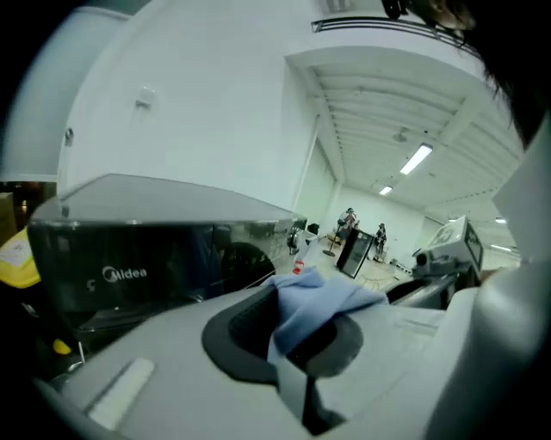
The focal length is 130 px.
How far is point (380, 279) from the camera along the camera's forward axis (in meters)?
2.594

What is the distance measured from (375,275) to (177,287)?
3.973 meters

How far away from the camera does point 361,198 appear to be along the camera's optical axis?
15.385 feet

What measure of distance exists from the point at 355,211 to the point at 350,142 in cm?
310.4

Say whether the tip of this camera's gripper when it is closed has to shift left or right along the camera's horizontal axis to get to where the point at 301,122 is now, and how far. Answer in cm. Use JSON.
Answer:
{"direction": "right", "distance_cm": 31.2}

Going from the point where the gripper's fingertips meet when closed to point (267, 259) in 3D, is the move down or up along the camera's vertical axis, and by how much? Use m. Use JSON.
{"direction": "down", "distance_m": 0.030}

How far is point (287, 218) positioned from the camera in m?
0.319

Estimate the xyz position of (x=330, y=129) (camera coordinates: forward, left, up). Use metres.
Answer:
(2.062, -1.009, 1.786)

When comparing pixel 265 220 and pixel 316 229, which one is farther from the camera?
pixel 316 229

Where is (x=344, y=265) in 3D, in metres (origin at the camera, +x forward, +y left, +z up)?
(2.603, -1.491, -0.961)

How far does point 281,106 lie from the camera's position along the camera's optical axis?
41.93 inches

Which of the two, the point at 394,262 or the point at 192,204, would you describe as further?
the point at 394,262

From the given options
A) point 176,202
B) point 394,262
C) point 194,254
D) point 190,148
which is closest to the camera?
point 194,254

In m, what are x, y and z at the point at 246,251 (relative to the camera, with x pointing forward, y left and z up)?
(0.213, 0.052, -0.049)

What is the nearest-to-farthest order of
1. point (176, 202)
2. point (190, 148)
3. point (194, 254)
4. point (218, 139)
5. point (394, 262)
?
point (194, 254) < point (176, 202) < point (190, 148) < point (218, 139) < point (394, 262)

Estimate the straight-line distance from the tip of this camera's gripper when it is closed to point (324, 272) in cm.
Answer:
260.7

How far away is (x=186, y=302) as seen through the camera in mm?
139

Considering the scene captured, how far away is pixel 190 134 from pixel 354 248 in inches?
120.54

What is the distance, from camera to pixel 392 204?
4110 mm

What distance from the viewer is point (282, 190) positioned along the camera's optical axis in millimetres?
1658

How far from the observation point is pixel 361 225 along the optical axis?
15.079 feet

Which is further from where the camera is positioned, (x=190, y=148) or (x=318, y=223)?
(x=318, y=223)

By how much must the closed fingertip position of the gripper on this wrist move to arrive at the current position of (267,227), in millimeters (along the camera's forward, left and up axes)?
(135, 27, 44)

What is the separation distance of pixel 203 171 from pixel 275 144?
31.36 inches

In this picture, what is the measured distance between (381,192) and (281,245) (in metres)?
4.903

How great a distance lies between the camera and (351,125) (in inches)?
72.21

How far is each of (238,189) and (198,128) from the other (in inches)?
22.13
